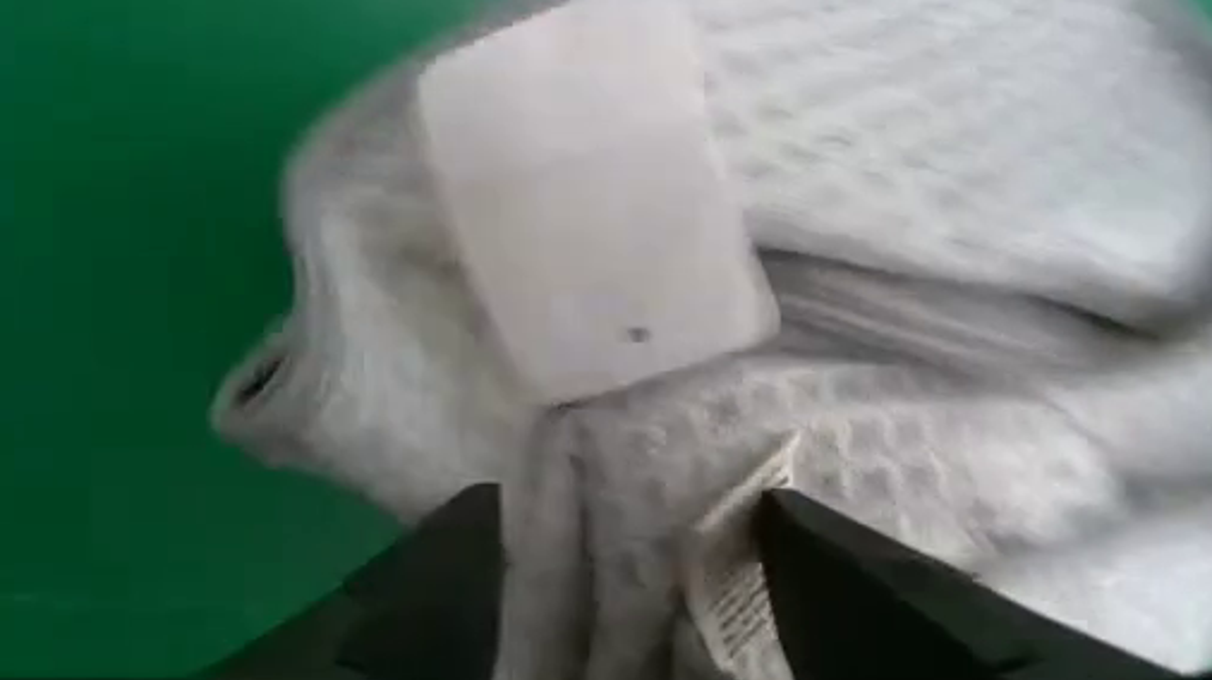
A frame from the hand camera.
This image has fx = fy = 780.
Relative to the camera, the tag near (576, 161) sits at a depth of 11.6 centimeters.
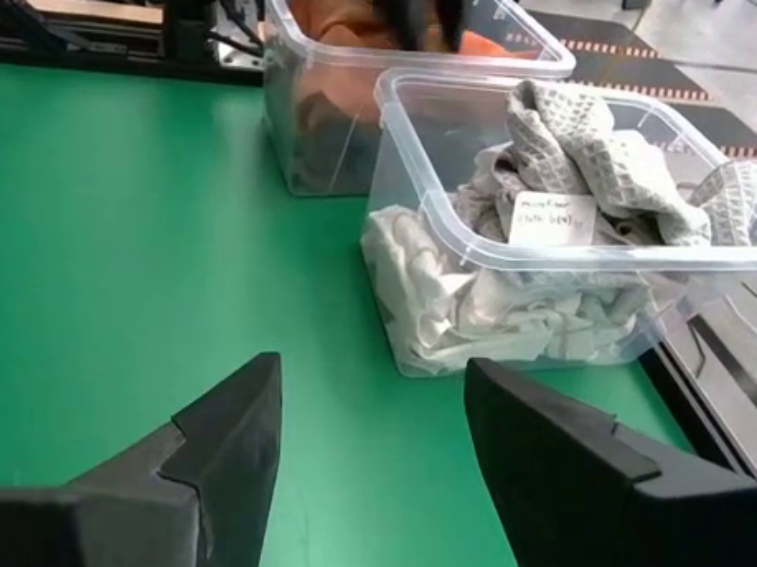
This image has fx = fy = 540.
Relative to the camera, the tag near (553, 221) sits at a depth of 24.0 centimeters.
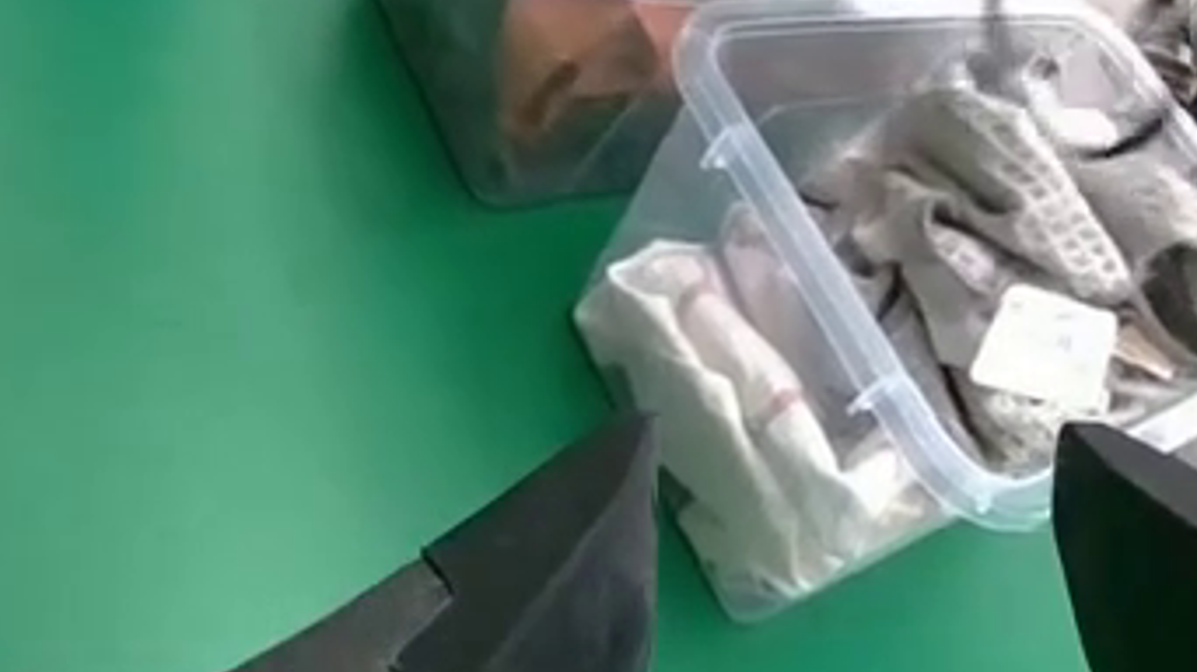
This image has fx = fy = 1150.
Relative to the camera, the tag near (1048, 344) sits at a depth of 28.6 centimeters.
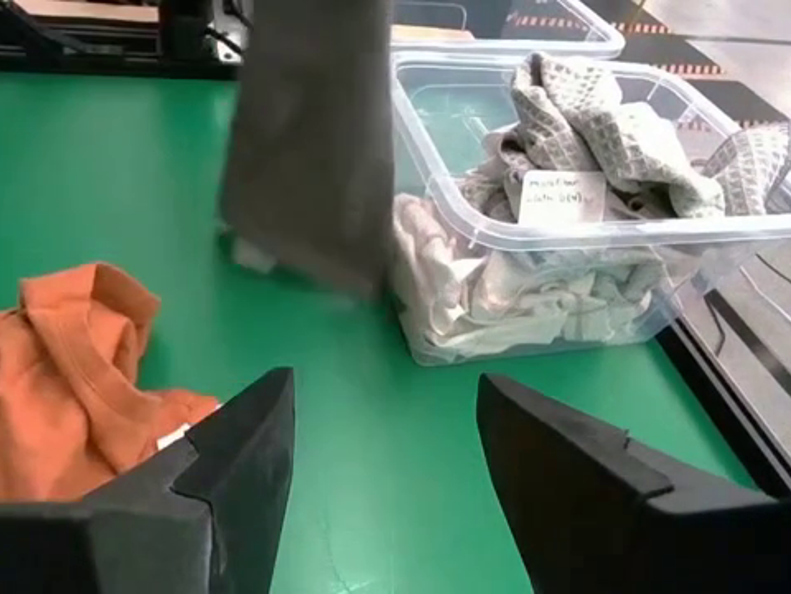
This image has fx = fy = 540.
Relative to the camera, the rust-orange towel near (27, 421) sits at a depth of 23.0 centimeters.
